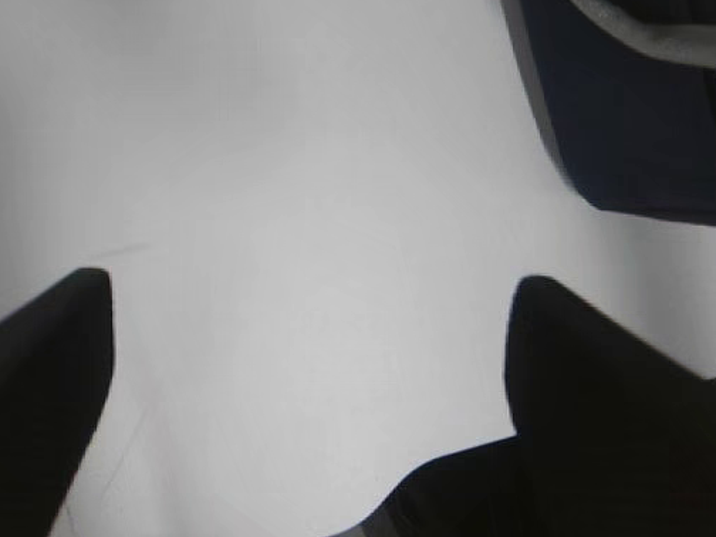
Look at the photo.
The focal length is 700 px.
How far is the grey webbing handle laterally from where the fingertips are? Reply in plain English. Looks like 154 mm to the right.
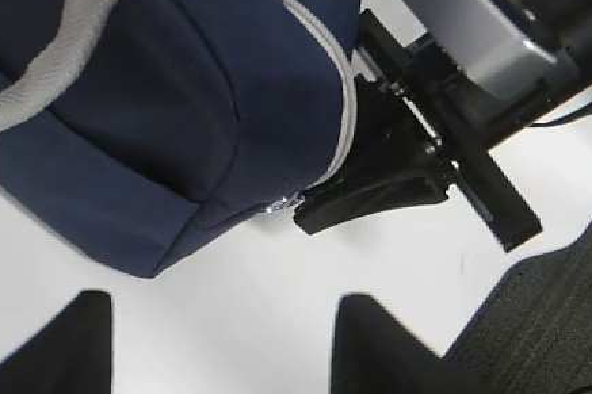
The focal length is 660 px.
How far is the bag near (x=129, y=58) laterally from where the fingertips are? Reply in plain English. Looks like 29 mm to the left.
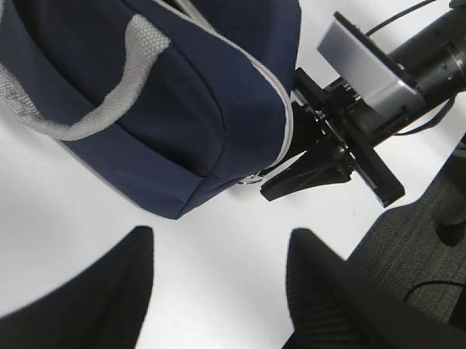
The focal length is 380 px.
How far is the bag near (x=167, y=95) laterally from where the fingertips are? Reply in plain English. Looks like 29 mm to the left.
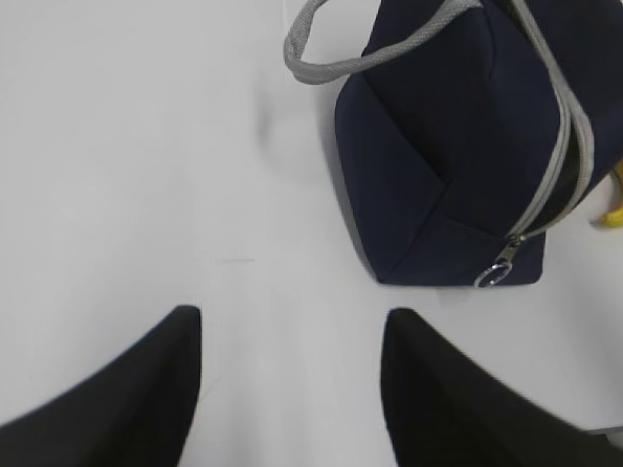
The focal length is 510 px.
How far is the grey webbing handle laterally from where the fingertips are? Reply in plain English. Looks like 10 mm to the right.
